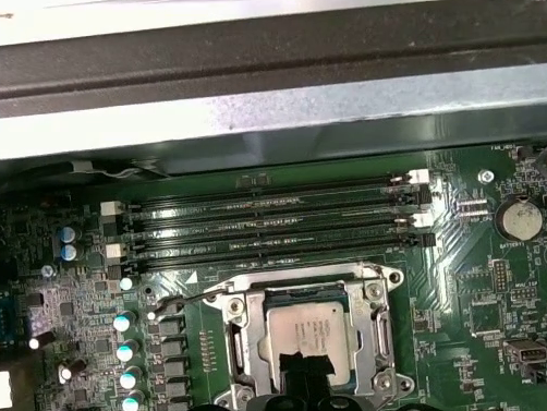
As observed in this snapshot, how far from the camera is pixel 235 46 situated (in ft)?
0.230

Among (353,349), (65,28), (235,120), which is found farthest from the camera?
(65,28)

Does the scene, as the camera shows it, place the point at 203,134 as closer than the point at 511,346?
Yes

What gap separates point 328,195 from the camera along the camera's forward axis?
21.8 cm

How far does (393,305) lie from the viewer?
219 mm

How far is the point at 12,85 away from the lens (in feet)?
0.233

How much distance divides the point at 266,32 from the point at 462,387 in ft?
0.709

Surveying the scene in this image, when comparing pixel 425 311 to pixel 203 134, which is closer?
pixel 203 134

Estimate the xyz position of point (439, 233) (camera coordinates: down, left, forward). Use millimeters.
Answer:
(15, -85, 219)

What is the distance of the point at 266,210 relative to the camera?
21.8cm

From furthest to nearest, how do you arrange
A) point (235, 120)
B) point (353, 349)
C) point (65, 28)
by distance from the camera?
point (65, 28), point (353, 349), point (235, 120)

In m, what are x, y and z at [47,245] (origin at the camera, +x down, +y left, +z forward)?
(0.021, 0.116, 0.221)

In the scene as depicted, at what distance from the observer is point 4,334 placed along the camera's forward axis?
216mm

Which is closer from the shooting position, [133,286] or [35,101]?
[35,101]

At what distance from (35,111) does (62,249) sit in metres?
0.159

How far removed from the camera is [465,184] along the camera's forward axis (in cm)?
21.9

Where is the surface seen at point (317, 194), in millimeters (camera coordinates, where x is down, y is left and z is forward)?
(-5, -22, 217)

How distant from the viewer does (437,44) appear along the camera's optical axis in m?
0.070

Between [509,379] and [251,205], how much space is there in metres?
0.161

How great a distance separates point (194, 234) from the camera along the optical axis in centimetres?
21.9

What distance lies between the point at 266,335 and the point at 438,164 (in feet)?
0.403

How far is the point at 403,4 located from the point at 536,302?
0.205 metres

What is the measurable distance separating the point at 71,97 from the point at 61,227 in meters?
0.170
